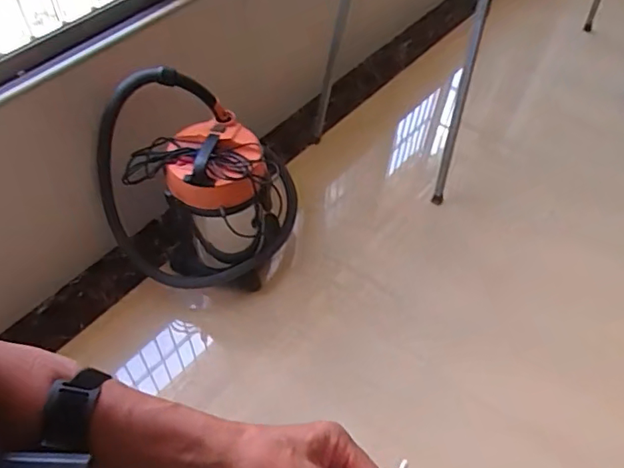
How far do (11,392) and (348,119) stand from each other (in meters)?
1.985

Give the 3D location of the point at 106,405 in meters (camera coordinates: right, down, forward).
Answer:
(-0.159, 0.132, 0.396)

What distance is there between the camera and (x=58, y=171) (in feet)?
5.057

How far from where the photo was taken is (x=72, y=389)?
394 mm

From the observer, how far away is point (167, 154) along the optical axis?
4.780ft

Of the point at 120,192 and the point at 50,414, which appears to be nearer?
the point at 50,414

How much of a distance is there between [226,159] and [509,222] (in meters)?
1.423

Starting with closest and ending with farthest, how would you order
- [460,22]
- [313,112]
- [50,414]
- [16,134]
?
[50,414]
[16,134]
[313,112]
[460,22]

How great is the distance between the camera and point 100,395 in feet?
1.312

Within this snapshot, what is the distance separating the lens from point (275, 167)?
58.13 inches

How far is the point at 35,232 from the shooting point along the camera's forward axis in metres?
1.561

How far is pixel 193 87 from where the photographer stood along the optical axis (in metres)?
1.446

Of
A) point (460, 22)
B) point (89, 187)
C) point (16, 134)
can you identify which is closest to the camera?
point (16, 134)

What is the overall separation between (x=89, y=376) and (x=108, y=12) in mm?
1255

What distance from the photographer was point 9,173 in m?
1.430

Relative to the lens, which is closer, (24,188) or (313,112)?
(24,188)

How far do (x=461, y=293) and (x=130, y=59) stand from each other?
5.195 feet

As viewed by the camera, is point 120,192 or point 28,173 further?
point 120,192

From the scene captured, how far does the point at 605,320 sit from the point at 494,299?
0.392 metres

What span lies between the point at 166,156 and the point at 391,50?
1.546 m

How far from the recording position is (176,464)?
39.2cm

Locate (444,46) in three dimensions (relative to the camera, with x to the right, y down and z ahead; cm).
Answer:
(58.7, -84.0, 247.4)

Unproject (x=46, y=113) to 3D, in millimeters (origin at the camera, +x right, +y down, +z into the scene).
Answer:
(-731, -332, 1408)
